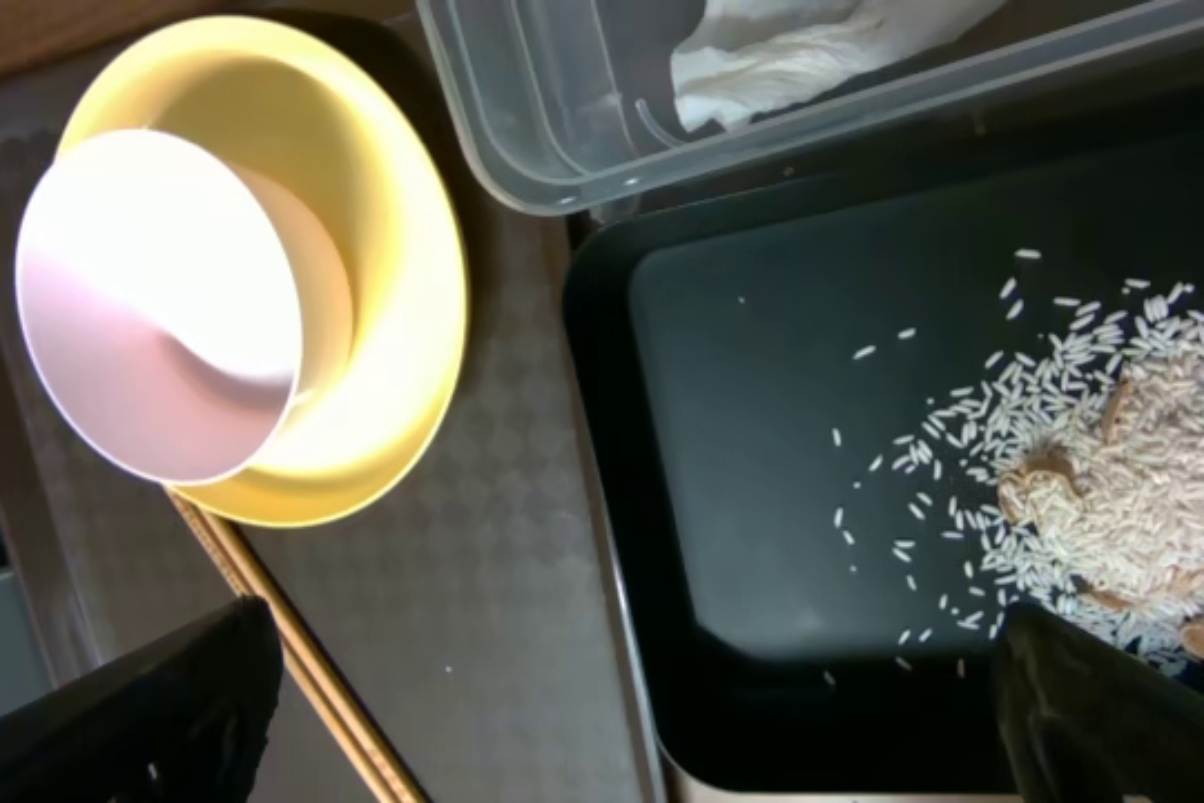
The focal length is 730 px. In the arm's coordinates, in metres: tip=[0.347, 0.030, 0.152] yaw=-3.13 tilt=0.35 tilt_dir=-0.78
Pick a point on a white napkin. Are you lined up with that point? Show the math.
White napkin: at (770, 52)
Going straight down, the gripper lands at: (745, 416)
Error right in the picture ~ 0.006 m
Error up in the picture ~ 0.110 m
Picture right, in the arm's axes = (cos(yaw), sin(yaw)) = (cos(-3.13), sin(-3.13)) = (-1.000, -0.012)
Picture up, in the arm's axes = (-sin(yaw), cos(yaw)) = (0.012, -1.000)
Move = error right * picture right + error up * picture up = 0.006 * (-1.000, -0.012) + 0.110 * (0.012, -1.000) = (-0.005, -0.110) m
New position = tip + move = (0.347, 0.030) + (-0.005, -0.110) = (0.342, -0.080) m
Distance to move = sqrt((-0.005)**2 + (-0.110)**2) = 0.110 m
Lined up (within 0.02 m)? 0.110 >= 0.02, so no
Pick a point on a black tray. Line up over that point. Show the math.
Black tray: at (730, 293)
Going straight down, the gripper lands at: (745, 416)
Error right in the picture ~ -0.007 m
Error up in the picture ~ 0.042 m
Picture right, in the arm's axes = (cos(yaw), sin(yaw)) = (cos(-3.13), sin(-3.13)) = (-1.000, -0.012)
Picture up, in the arm's axes = (-sin(yaw), cos(yaw)) = (0.012, -1.000)
Move = error right * picture right + error up * picture up = -0.007 * (-1.000, -0.012) + 0.042 * (0.012, -1.000) = (0.008, -0.042) m
New position = tip + move = (0.347, 0.030) + (0.008, -0.042) = (0.355, -0.012) m
Distance to move = sqrt(0.008**2 + (-0.042)**2) = 0.043 m
Lined up before the move (within 0.02 m)? 0.043 >= 0.02, so no
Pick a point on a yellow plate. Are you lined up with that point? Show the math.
Yellow plate: at (228, 81)
Going straight down, the gripper lands at: (745, 416)
Error right in the picture ~ -0.192 m
Error up in the picture ~ 0.118 m
Picture right, in the arm's axes = (cos(yaw), sin(yaw)) = (cos(-3.13), sin(-3.13)) = (-1.000, -0.012)
Picture up, in the arm's axes = (-sin(yaw), cos(yaw)) = (0.012, -1.000)
Move = error right * picture right + error up * picture up = -0.192 * (-1.000, -0.012) + 0.118 * (0.012, -1.000) = (0.193, -0.116) m
New position = tip + move = (0.347, 0.030) + (0.193, -0.116) = (0.540, -0.086) m
Distance to move = sqrt(0.193**2 + (-0.116)**2) = 0.225 m
Lined up (within 0.02 m)? 0.225 >= 0.02, so no
